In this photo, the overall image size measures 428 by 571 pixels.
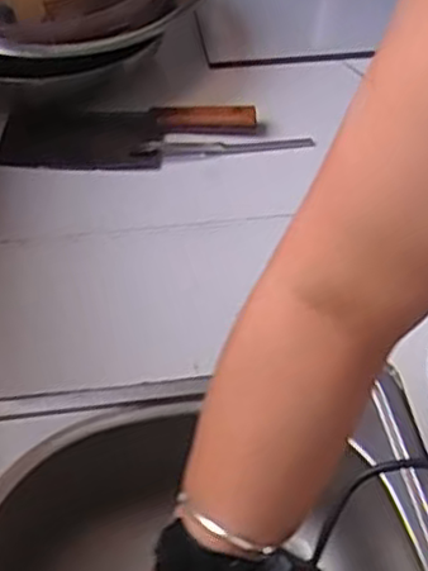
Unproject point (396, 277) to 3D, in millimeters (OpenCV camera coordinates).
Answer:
(86, -4, 369)

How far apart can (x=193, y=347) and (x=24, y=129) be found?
30.4 cm

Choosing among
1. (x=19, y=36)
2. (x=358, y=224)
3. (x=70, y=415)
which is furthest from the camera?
(x=19, y=36)

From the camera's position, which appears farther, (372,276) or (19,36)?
(19,36)

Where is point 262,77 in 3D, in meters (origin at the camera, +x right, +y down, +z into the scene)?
(0.057, -0.247, 0.907)

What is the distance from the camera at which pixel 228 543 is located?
0.417 metres

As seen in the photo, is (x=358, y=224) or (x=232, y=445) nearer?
(x=358, y=224)

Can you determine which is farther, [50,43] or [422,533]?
[50,43]

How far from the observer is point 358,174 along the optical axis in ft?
1.105

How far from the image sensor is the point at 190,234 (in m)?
0.769

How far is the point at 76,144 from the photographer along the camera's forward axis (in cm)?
82.2

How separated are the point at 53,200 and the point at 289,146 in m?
0.259

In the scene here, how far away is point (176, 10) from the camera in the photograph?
0.809m

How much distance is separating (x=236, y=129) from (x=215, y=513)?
20.03 inches

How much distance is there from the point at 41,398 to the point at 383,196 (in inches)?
15.20

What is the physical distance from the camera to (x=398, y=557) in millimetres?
639

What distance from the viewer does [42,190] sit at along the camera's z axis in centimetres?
78.9

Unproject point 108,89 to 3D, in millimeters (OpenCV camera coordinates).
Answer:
(-119, -221, 852)

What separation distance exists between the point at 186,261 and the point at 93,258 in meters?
0.095

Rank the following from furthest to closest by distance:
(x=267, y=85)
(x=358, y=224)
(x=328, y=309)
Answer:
(x=267, y=85)
(x=328, y=309)
(x=358, y=224)

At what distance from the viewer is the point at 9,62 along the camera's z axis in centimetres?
74.7

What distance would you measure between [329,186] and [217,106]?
51.2cm

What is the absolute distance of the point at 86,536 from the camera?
2.240 feet
